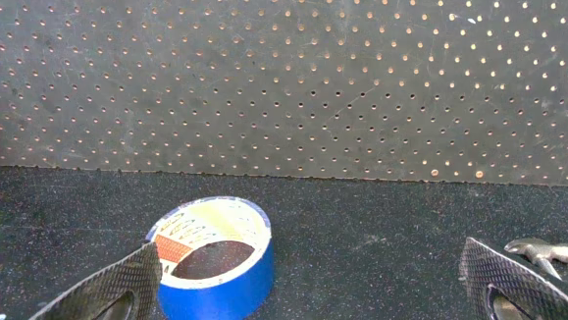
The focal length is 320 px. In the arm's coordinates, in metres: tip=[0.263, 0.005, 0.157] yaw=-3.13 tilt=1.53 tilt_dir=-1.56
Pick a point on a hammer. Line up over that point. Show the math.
Hammer: pixel (534, 247)
Where the gripper would land: below the picture
Gap right in the picture: about 0.199 m
Gap up in the picture: about 0.130 m
Picture right, in the arm's axes = (cos(yaw), sin(yaw)) = (cos(-3.13), sin(-3.13)) = (-1.000, -0.012)
Picture up, in the arm's axes = (-sin(yaw), cos(yaw)) = (0.012, -1.000)
Move = gap right * picture right + gap up * picture up = 0.199 * (-1.000, -0.012) + 0.130 * (0.012, -1.000) = (-0.197, -0.132) m
Goal = tip + move = (0.263, 0.005) + (-0.197, -0.132) = (0.066, -0.127) m
Distance to move = sqrt((-0.197)^2 + (-0.132)^2) = 0.237 m
Lined up before moving (within 0.02 m)? 0.237 >= 0.02, so no
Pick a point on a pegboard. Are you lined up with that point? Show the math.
Pegboard: pixel (364, 73)
Where the gripper would land: below the picture
Gap right in the picture: about 0.051 m
Gap up in the picture: about 0.247 m
Picture right, in the arm's axes = (cos(yaw), sin(yaw)) = (cos(-3.13), sin(-3.13)) = (-1.000, -0.012)
Picture up, in the arm's axes = (-sin(yaw), cos(yaw)) = (0.012, -1.000)
Move = gap right * picture right + gap up * picture up = 0.051 * (-1.000, -0.012) + 0.247 * (0.012, -1.000) = (-0.048, -0.248) m
Goal = tip + move = (0.263, 0.005) + (-0.048, -0.248) = (0.215, -0.243) m
Distance to move = sqrt((-0.048)^2 + (-0.248)^2) = 0.253 m
Lined up (within 0.02 m)? 0.253 >= 0.02, so no
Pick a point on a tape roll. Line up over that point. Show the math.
Tape roll: pixel (222, 218)
Where the gripper would land: below the picture
Gap right in the picture: about -0.077 m
Gap up in the picture: about 0.138 m
Picture right, in the arm's axes = (cos(yaw), sin(yaw)) = (cos(-3.13), sin(-3.13)) = (-1.000, -0.012)
Picture up, in the arm's axes = (-sin(yaw), cos(yaw)) = (0.012, -1.000)
Move = gap right * picture right + gap up * picture up = -0.077 * (-1.000, -0.012) + 0.138 * (0.012, -1.000) = (0.079, -0.137) m
Goal = tip + move = (0.263, 0.005) + (0.079, -0.137) = (0.342, -0.132) m
Distance to move = sqrt(0.079^2 + (-0.137)^2) = 0.158 m
Lined up before moving (within 0.02 m)? 0.158 >= 0.02, so no
